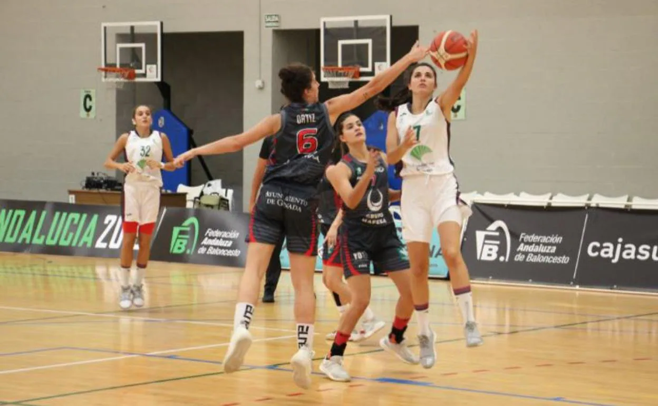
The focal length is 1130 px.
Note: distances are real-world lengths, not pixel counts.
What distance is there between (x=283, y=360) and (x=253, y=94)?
42.9ft

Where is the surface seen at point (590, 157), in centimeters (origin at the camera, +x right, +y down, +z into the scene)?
(429, -74, 1844)

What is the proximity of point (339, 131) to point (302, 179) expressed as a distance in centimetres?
144

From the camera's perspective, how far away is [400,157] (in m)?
7.32

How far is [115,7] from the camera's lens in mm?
22016

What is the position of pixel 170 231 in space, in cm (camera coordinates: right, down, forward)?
(-253, 45, 1794)

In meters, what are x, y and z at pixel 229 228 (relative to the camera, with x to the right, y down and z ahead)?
(-1.53, 0.39, 17.34)

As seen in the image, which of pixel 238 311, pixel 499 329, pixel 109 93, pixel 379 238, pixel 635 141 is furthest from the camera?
pixel 109 93

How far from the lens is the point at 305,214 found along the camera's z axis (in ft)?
22.8

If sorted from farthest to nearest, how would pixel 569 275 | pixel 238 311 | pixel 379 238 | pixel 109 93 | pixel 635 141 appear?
pixel 109 93
pixel 635 141
pixel 569 275
pixel 379 238
pixel 238 311

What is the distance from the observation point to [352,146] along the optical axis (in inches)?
310

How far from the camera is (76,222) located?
61.6 ft

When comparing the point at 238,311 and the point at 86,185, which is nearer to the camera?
the point at 238,311

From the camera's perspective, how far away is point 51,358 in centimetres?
844

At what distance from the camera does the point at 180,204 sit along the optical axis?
66.6 feet

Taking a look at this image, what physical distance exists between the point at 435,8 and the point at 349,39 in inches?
62.2

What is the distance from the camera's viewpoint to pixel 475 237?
15781mm

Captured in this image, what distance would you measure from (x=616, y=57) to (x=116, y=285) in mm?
8931

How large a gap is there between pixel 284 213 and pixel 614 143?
12.4 meters

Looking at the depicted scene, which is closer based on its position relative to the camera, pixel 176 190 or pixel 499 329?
pixel 499 329

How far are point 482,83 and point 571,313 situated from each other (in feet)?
25.2

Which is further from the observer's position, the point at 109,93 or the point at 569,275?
the point at 109,93

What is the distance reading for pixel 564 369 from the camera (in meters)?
8.20
